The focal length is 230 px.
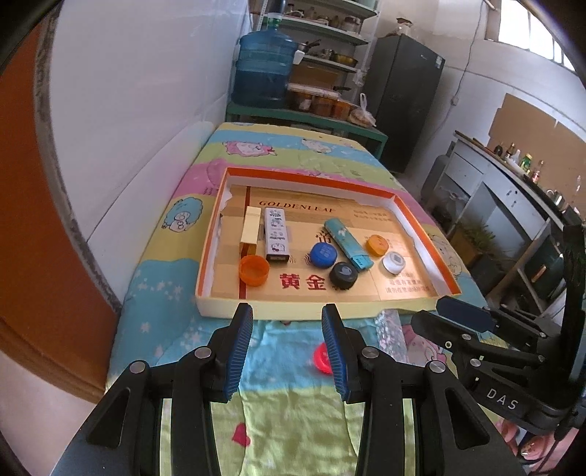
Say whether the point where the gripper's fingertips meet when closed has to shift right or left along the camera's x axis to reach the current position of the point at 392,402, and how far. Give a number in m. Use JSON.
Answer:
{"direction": "right", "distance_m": 0.030}

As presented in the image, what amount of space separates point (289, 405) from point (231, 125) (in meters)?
0.74

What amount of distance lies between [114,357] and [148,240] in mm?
147

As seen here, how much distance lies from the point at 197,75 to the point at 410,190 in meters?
2.17

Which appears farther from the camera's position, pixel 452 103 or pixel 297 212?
pixel 452 103

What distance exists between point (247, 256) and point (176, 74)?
0.906 feet

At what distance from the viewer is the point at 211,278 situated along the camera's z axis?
21.2 cm

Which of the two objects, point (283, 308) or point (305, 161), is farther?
point (305, 161)

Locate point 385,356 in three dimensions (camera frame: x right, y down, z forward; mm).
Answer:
(35, 39, 71)

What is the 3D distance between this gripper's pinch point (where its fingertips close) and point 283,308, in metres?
0.05

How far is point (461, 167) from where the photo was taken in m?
1.09

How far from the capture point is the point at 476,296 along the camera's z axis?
27.6 cm

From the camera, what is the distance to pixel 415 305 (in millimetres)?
213

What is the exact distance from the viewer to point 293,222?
0.30 metres

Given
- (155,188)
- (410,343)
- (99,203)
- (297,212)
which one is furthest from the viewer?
(297,212)

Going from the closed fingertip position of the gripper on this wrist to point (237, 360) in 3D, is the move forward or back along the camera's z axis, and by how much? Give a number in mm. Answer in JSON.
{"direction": "back", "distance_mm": 49}

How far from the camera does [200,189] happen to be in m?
0.32

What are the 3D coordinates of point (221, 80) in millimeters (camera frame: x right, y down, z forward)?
(-218, -547, 551)

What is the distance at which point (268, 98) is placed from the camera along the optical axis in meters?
0.86

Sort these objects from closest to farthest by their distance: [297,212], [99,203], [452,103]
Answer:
1. [99,203]
2. [297,212]
3. [452,103]

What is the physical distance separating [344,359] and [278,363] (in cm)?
11.0

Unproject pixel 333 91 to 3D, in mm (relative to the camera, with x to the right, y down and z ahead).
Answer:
(222, -799, 915)

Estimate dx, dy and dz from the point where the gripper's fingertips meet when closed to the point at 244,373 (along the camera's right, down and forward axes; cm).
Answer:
(-3.4, 6.1, 2.6)

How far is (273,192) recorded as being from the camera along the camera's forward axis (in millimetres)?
348

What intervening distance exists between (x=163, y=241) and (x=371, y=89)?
2.27 meters

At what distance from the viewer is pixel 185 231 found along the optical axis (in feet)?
0.82

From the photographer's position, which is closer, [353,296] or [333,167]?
[353,296]
